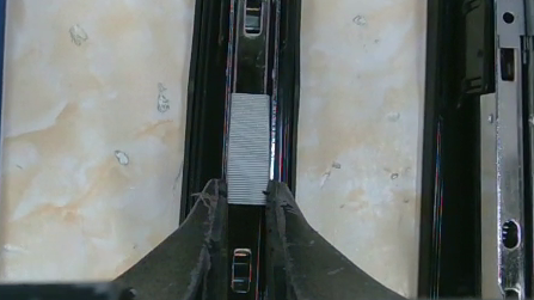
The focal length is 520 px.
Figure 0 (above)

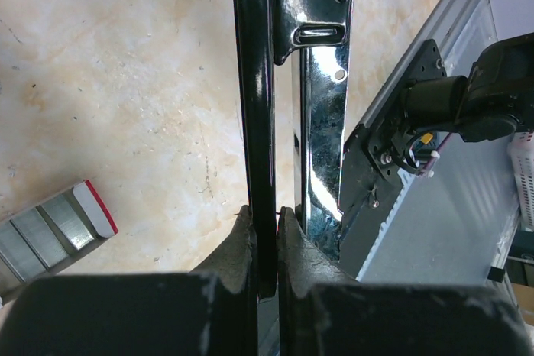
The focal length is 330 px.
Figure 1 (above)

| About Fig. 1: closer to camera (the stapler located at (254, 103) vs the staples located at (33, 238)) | stapler |
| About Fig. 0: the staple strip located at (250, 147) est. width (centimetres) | 1.3 |
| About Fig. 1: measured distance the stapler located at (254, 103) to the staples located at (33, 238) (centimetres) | 16.2 |
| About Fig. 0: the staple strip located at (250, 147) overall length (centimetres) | 3.4 |
